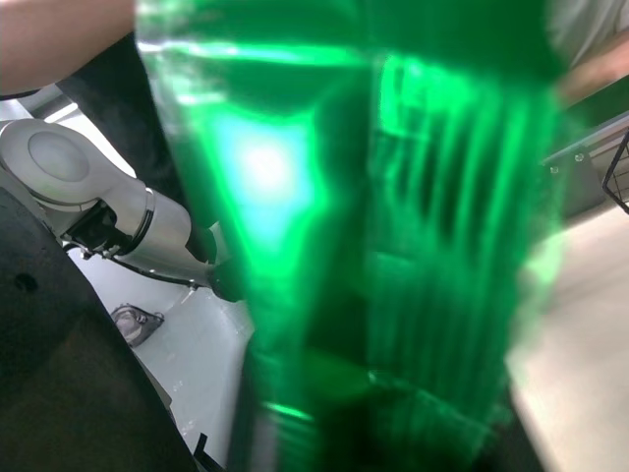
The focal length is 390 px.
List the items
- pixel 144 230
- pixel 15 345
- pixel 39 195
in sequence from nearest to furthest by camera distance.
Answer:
pixel 15 345, pixel 39 195, pixel 144 230

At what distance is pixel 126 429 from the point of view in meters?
0.159

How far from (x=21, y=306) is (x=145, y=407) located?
0.286ft

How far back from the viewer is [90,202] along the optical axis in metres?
0.297

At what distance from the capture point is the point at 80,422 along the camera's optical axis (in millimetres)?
127

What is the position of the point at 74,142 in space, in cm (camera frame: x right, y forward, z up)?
(-18.3, 29.7, 7.2)

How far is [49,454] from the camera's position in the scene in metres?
0.114

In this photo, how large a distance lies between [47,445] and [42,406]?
0.040ft

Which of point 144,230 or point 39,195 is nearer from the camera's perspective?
point 39,195

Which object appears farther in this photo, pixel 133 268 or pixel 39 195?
pixel 133 268

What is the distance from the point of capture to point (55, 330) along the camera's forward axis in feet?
0.650

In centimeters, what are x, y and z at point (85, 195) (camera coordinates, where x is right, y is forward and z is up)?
(-17.0, 29.0, 3.0)

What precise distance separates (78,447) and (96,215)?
0.733 ft

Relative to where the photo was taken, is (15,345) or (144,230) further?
(144,230)

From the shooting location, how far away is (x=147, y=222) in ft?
1.093

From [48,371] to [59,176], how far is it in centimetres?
15.5

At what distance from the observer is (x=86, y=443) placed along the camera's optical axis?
0.124 m

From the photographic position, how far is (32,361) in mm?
180

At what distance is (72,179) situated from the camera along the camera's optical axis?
11.16 inches

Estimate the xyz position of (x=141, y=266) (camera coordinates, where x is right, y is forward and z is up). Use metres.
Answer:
(-0.154, 0.349, -0.029)

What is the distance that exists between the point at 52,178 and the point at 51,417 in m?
0.211

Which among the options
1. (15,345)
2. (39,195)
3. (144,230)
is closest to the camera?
(15,345)
